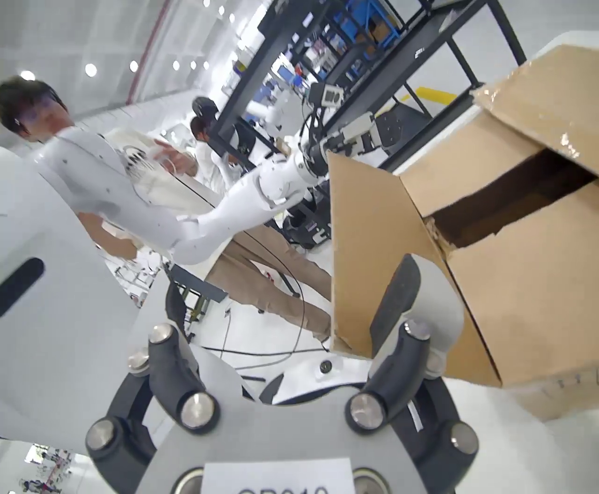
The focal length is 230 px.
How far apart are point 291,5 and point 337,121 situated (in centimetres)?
41.5

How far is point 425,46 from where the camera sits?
584mm

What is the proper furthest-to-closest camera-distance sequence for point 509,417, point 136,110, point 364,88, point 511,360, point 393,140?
point 136,110 → point 364,88 → point 393,140 → point 509,417 → point 511,360

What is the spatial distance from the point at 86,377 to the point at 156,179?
64.9 centimetres

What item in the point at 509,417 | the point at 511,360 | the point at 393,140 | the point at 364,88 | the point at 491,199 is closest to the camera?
the point at 511,360

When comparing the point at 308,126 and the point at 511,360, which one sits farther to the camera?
the point at 308,126

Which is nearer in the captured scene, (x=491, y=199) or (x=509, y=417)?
(x=509, y=417)

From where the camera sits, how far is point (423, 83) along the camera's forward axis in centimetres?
179.0

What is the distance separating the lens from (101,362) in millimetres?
278

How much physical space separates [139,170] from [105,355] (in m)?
0.642

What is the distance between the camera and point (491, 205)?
29.2 centimetres

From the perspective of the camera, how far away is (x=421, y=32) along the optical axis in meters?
0.666

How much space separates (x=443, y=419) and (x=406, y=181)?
0.307m

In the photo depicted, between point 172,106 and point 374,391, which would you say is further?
point 172,106

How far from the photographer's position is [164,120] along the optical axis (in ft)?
15.275

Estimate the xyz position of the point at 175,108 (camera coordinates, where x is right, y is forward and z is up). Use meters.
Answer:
(-2.597, 4.747, 3.002)

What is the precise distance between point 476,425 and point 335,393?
31.0cm

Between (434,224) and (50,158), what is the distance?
56.8cm

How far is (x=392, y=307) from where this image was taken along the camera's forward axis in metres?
0.089

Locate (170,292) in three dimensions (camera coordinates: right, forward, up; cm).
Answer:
(-5.5, 9.9, -2.1)

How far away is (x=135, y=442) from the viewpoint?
0.060 m

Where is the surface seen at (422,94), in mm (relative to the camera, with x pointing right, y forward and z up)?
(1019, 1708, 1210)

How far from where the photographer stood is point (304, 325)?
1.116 meters
